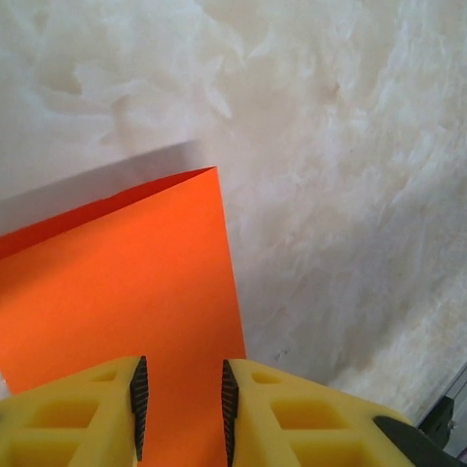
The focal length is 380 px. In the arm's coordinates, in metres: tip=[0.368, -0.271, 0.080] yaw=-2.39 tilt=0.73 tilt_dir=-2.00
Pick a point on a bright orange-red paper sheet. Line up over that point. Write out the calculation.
Bright orange-red paper sheet: pixel (125, 274)
Going straight down, the gripper lands at: (88, 310)
Offset right in the image ≈ 0.015 m
Offset up in the image ≈ 0.010 m
Image right, in the arm's axes = (cos(yaw), sin(yaw)) = (cos(-2.39), sin(-2.39)) = (-0.731, -0.683)
Image up, in the arm's axes = (-sin(yaw), cos(yaw)) = (0.683, -0.731)
Move = offset right × image right + offset up × image up = 0.015 × (-0.731, -0.683) + 0.010 × (0.683, -0.731) = (-0.004, -0.018) m
Target = tip + move = (0.368, -0.271) + (-0.004, -0.018) = (0.364, -0.289) m
Distance to move = √((-0.004)² + (-0.018)²) = 0.018 m
Lined up before moving (within 0.02 m)? 0.018 < 0.02, so yes
